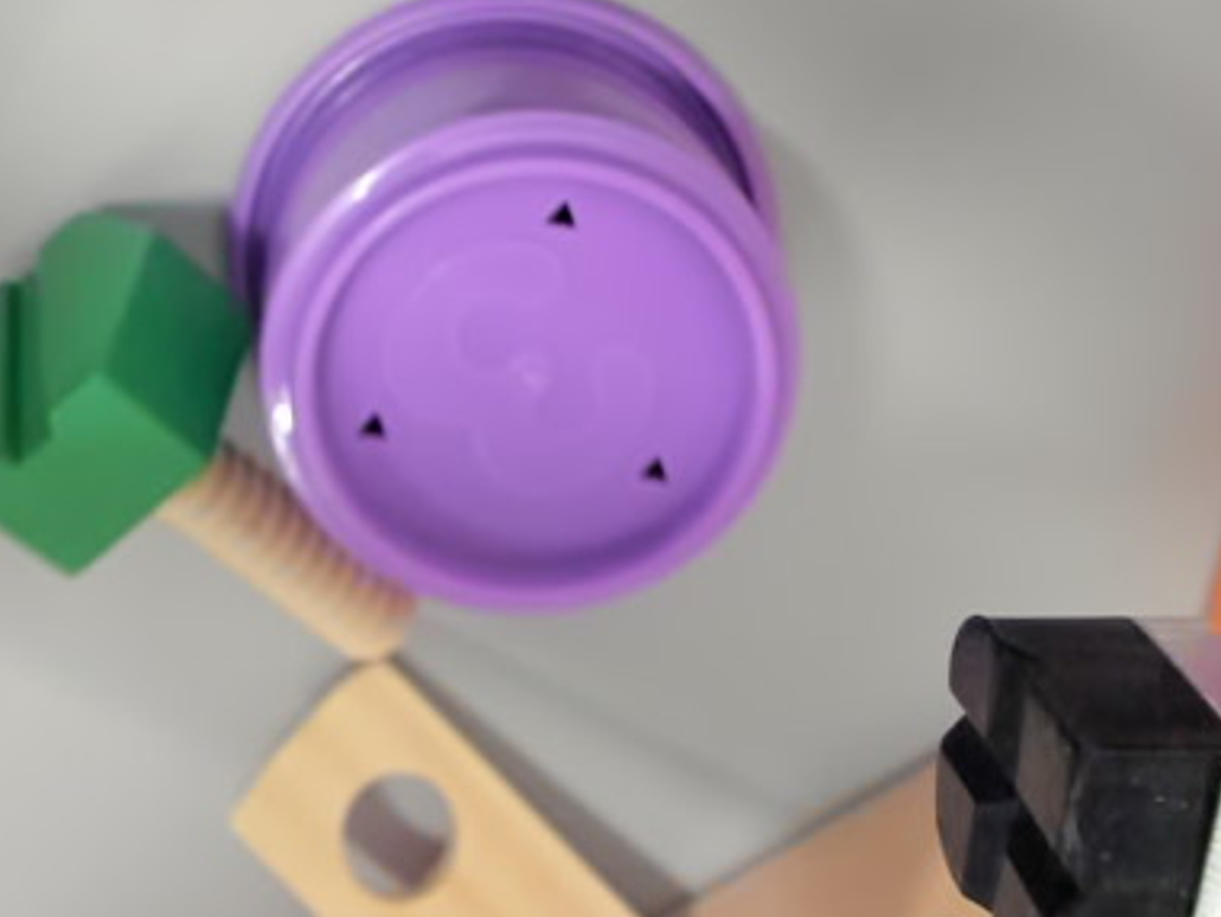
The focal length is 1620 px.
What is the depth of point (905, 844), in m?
0.19
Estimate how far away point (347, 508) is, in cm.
14.6
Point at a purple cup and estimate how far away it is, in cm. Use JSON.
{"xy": [514, 274], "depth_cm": 14.2}
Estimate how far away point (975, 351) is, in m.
0.18
